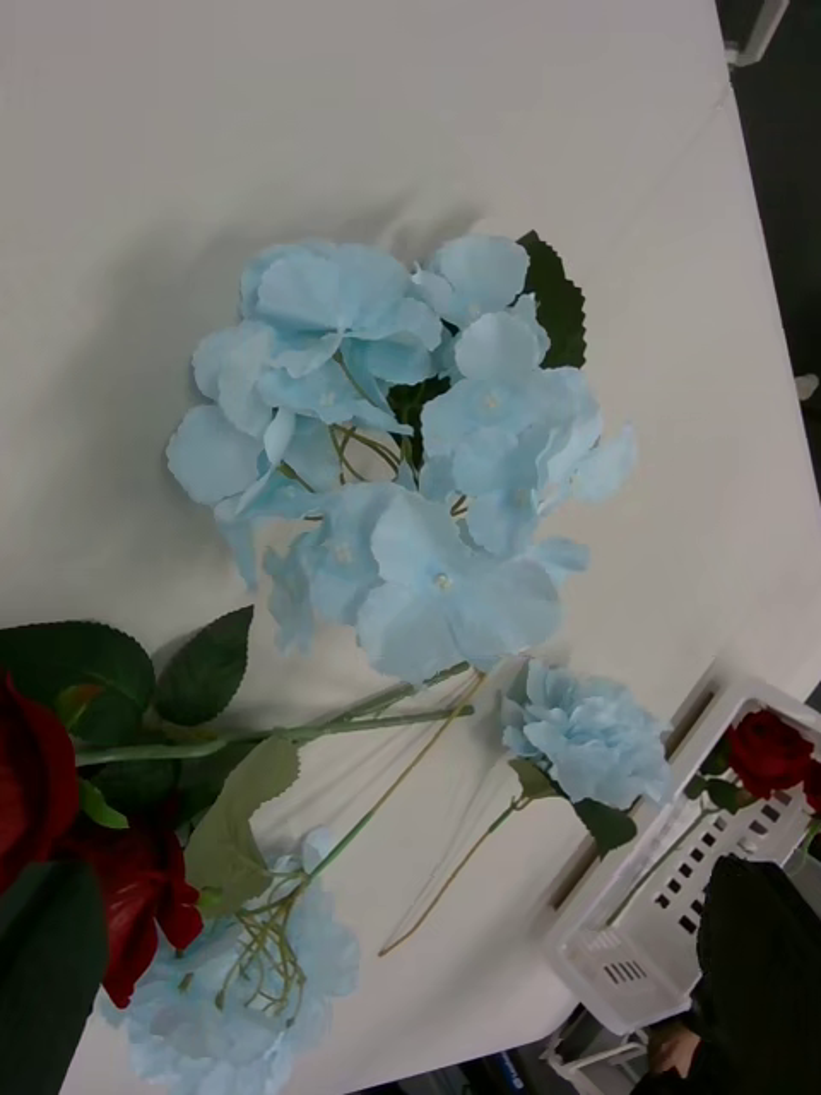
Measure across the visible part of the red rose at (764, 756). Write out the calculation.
Physical size: about 7.4 cm
Edges: (741, 779), (792, 729)
Apparent size = sqrt((792 - 741)^2 + (779 - 729)^2) = 71 px
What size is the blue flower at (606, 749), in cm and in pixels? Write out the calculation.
Physical size: about 11.9 cm
Edges: (518, 679), (662, 794)
Apparent size = sqrt((662 - 518)^2 + (794 - 679)^2) = 184 px
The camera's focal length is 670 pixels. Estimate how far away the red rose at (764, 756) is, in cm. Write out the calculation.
Depth = focal length * physical size / apparent size = 670 * 7.4 / 71 = 69.8 cm
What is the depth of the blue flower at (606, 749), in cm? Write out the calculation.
Depth = focal length * physical size / apparent size = 670 * 11.9 / 184 = 43.3 cm
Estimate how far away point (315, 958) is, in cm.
38.0
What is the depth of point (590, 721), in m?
0.433
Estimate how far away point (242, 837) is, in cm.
34.1
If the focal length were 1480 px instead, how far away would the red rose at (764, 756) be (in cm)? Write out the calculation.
Depth = focal length * physical size / apparent size = 1480 * 7.4 / 71 = 154.3 cm
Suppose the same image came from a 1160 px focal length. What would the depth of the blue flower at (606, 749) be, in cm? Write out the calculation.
Depth = focal length * physical size / apparent size = 1160 * 11.9 / 184 = 75.0 cm
